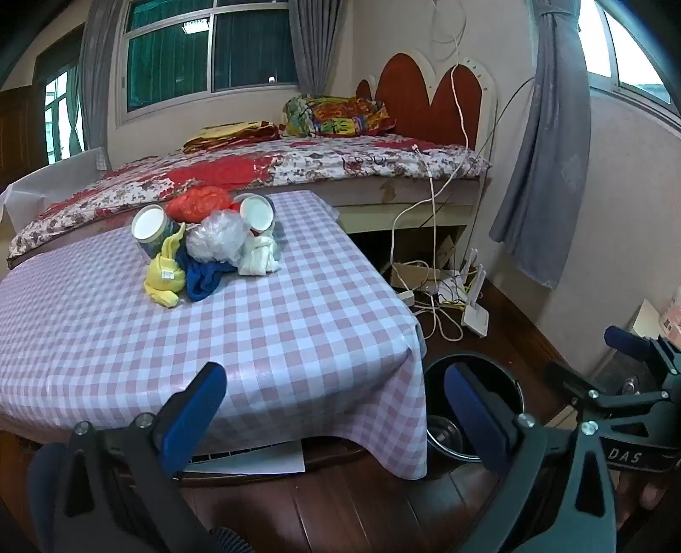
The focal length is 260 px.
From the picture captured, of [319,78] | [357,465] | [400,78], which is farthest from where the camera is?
[319,78]

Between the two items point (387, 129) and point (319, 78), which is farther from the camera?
point (319, 78)

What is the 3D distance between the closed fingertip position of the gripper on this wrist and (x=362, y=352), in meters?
0.117

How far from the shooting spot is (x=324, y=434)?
1.202 ft

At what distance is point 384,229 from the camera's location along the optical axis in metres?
0.868

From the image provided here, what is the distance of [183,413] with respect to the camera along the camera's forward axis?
0.073 metres

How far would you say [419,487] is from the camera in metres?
0.455

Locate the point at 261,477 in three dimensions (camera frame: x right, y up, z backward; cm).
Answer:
(-15.0, -38.9, -42.4)

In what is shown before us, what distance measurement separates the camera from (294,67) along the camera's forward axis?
64.47 inches

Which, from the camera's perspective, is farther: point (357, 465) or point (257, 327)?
point (357, 465)

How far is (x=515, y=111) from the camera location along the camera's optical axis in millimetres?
606

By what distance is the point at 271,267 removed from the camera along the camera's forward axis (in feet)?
1.111

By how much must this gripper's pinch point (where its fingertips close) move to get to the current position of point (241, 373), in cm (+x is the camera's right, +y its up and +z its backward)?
(-8.3, -4.1, -8.8)

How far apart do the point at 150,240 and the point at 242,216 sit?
5.07 inches

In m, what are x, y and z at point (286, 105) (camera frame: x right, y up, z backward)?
(-0.336, 1.340, -1.518)

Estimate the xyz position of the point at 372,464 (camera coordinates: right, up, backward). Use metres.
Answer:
(0.092, -0.412, -0.510)

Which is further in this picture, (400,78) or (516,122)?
(400,78)

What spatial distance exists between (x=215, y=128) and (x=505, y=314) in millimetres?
1707

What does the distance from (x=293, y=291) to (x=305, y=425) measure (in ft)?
0.566

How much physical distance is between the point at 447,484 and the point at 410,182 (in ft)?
2.868

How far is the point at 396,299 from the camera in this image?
302mm

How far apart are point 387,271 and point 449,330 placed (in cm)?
35.3

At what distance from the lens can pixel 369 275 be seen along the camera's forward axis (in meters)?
0.337

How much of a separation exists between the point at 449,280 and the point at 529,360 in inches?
18.86

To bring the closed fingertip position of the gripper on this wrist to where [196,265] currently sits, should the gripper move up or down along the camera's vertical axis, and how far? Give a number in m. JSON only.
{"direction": "up", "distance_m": 0.067}

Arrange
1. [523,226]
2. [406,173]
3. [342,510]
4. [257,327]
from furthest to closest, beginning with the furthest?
[406,173] > [523,226] > [342,510] > [257,327]

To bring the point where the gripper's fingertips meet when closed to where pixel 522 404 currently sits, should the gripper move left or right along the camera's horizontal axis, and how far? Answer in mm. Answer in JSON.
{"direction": "right", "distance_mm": 361}
